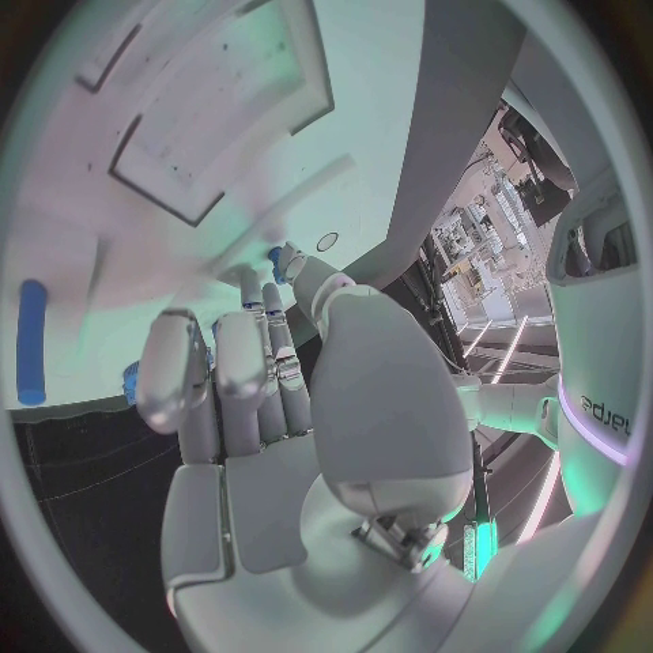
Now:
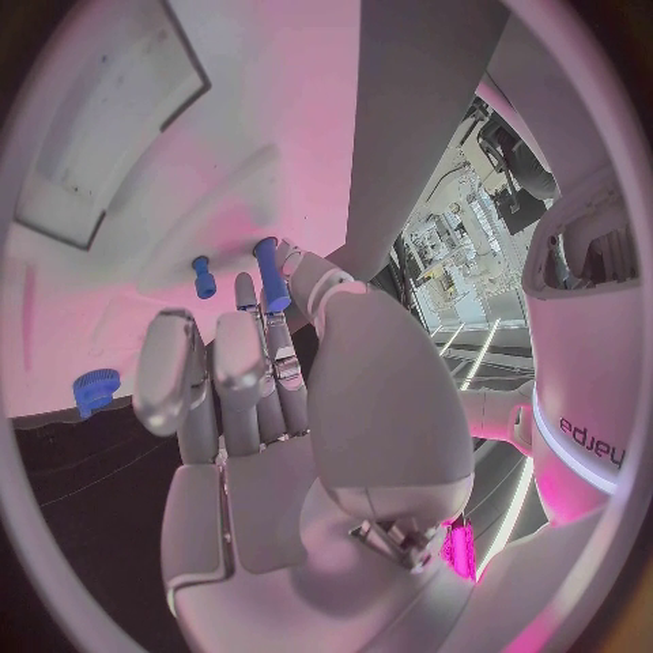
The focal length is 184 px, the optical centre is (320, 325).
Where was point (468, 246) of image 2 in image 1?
[494, 240]
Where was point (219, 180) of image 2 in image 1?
[305, 180]
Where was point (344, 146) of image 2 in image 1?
[397, 155]
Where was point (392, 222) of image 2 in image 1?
[427, 218]
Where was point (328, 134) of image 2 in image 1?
[387, 146]
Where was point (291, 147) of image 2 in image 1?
[360, 157]
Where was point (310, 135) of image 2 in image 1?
[375, 147]
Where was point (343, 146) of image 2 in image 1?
[396, 155]
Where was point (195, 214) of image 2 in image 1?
[280, 208]
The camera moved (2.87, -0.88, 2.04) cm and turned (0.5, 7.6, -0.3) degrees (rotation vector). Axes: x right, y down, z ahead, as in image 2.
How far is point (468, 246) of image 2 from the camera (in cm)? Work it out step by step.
Match in image 1: (494, 240)
Lens distortion: too large to triangulate
Depth ≈ 222.7 cm
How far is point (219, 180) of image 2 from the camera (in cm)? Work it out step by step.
Match in image 1: (305, 180)
Lens distortion: too large to triangulate
Depth ≈ 7.2 cm
